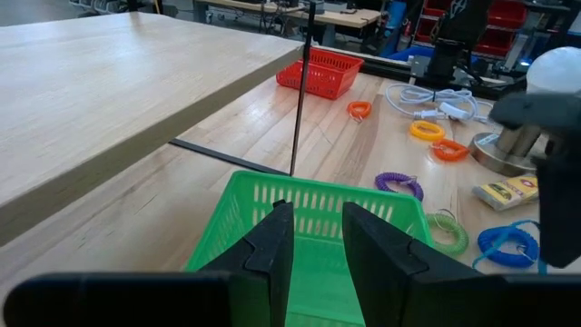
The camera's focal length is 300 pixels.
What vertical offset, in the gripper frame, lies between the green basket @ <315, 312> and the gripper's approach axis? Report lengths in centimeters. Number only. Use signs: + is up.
-7.9
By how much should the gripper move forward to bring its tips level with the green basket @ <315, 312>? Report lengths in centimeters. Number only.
3.1
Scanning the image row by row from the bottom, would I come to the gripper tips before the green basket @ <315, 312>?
no
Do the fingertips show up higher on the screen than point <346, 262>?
yes
